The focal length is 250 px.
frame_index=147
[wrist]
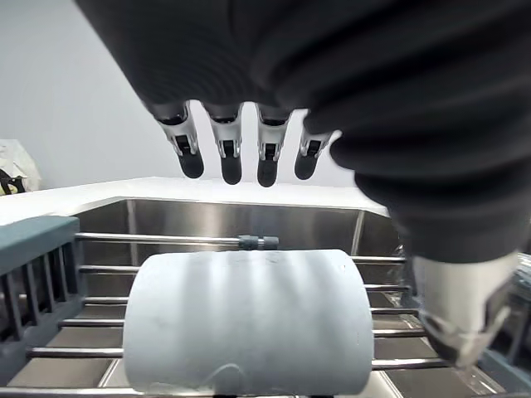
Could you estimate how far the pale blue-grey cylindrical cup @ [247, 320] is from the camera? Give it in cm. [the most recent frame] approx. 7.2 cm
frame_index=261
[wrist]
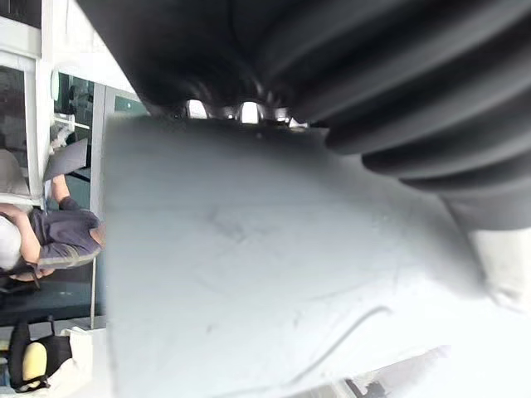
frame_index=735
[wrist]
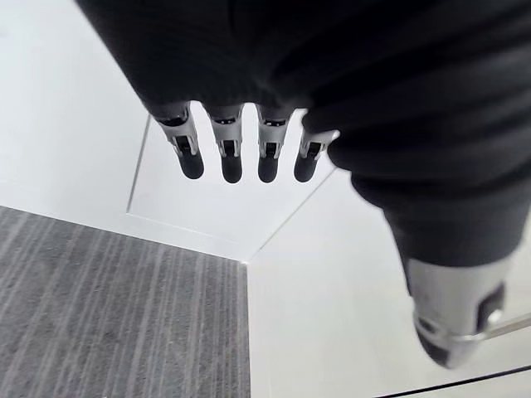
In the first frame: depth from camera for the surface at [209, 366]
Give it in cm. approx. 6.9 cm
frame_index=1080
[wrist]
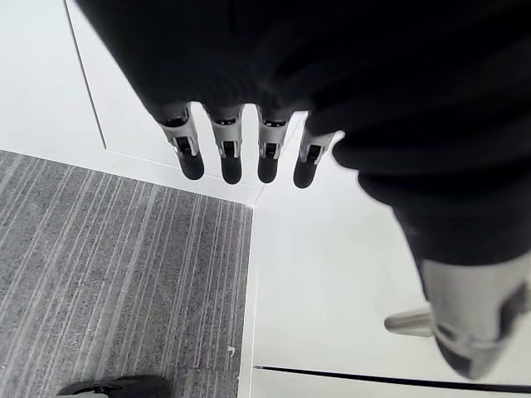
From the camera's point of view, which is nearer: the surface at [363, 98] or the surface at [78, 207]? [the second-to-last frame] the surface at [363, 98]
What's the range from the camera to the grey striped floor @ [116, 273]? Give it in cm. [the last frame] approx. 56.8 cm
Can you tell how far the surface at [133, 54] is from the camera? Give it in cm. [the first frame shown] approx. 6.6 cm
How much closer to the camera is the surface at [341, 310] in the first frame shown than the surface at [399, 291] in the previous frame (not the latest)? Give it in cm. 27.4 cm
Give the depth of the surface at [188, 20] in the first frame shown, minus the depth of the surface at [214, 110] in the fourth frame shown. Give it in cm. -4.0 cm
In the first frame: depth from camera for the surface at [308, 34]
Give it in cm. approx. 5.2 cm
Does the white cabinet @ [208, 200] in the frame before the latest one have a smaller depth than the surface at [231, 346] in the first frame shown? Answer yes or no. no
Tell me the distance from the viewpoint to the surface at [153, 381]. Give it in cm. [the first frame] approx. 6.8 cm
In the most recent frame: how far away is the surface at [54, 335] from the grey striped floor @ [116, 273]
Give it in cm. approx. 14.9 cm
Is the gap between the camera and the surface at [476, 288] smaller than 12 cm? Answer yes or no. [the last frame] yes
